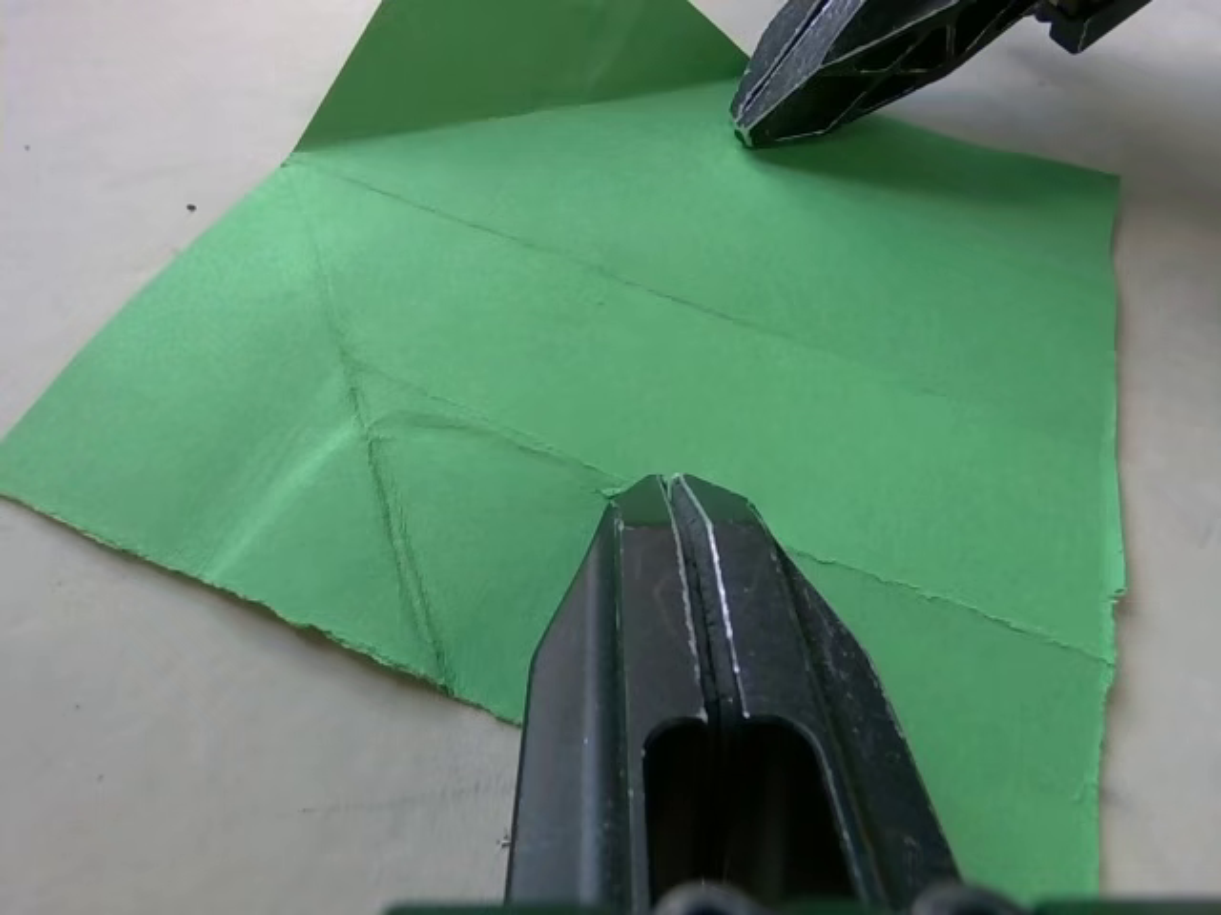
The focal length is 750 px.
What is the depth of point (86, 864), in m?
0.076
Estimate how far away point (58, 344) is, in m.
0.112
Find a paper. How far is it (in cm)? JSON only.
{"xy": [519, 290], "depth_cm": 12.0}
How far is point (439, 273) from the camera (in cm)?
12.0
